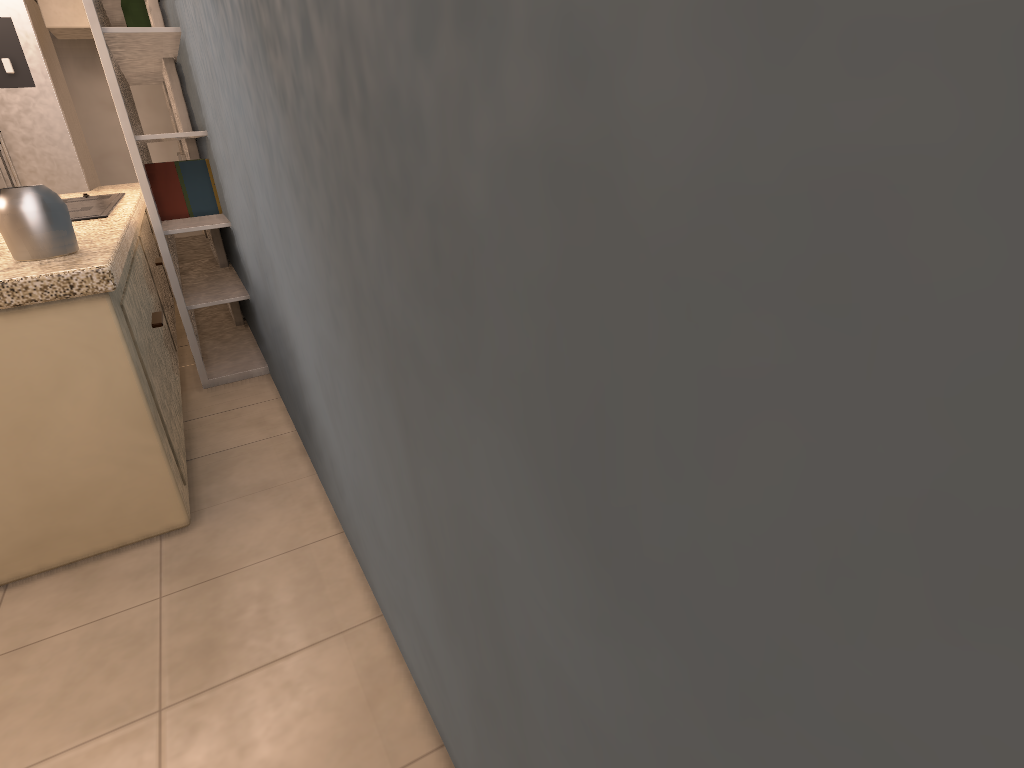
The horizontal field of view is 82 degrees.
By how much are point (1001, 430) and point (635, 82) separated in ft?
0.711

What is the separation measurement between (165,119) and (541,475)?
23.071ft

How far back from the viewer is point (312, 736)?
1368 mm

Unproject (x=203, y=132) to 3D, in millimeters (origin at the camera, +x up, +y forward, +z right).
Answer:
(1262, 2962, -1548)

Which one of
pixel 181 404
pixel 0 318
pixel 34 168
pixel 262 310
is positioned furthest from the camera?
pixel 34 168

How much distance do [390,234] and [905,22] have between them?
23.45 inches

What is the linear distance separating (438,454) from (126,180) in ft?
22.221

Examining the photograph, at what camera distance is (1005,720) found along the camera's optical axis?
213 mm

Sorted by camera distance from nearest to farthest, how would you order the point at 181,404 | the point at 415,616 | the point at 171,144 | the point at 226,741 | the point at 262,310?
1. the point at 415,616
2. the point at 226,741
3. the point at 262,310
4. the point at 181,404
5. the point at 171,144

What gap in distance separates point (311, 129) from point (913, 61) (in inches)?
36.38

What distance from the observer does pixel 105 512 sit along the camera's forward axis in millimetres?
1992

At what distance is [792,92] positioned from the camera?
0.223m

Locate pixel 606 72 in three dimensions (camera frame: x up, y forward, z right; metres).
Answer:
(0.163, 0.309, 0.050)

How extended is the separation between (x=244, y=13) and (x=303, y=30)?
517 millimetres

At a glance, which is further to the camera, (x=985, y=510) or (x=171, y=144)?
(x=171, y=144)

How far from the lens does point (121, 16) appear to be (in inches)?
176.01

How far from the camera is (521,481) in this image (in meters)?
0.550

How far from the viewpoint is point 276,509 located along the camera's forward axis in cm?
221.0

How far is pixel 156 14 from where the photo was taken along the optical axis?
346.8cm

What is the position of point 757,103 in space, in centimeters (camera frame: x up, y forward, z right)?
(11.3, 23.7, 9.9)

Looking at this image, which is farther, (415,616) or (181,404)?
(181,404)

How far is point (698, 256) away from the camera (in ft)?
0.937

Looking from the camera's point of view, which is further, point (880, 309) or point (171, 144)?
point (171, 144)
